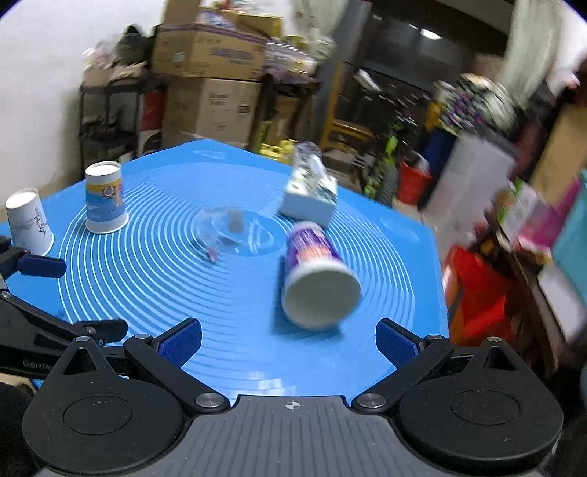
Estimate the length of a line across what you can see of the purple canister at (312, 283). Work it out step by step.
True size ≈ 9.9 cm
Endpoints: (287, 248), (340, 321)
Size in the image = √((340 − 287)² + (321 − 248)²) = 90 px
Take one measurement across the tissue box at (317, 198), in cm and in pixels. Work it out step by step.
True size ≈ 8.5 cm
Endpoints: (285, 189), (336, 204)
Size in the image = √((336 − 285)² + (204 − 189)²) = 53 px
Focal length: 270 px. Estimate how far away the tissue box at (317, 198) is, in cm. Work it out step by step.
Depth = focal length × true size ÷ size in the image = 270 × 8.5 ÷ 53 = 43.3 cm
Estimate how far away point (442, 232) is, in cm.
134.9
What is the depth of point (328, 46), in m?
1.455
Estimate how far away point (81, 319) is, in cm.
20.7
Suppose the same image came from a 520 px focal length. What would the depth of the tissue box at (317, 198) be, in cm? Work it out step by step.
Depth = focal length × true size ÷ size in the image = 520 × 8.5 ÷ 53 = 83.4 cm
